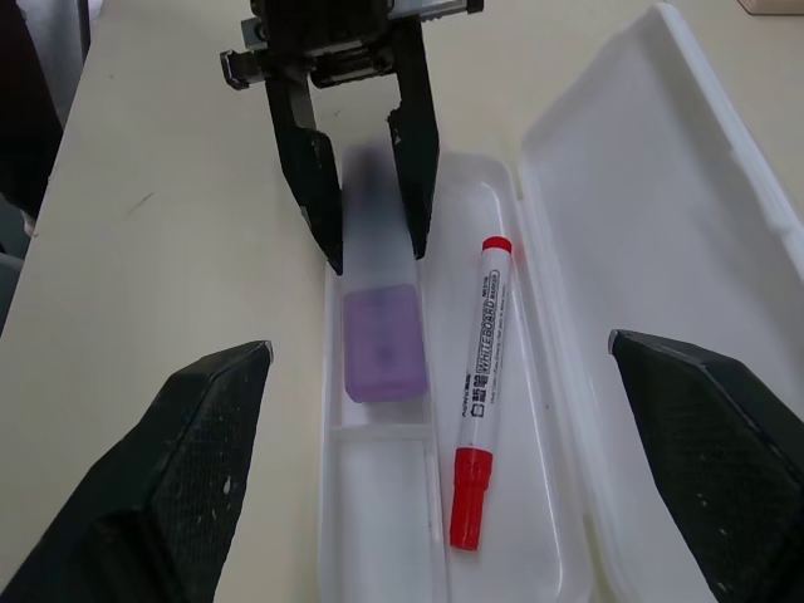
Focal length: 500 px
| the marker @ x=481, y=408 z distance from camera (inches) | 7 |
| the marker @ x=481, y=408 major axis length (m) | 0.13 |
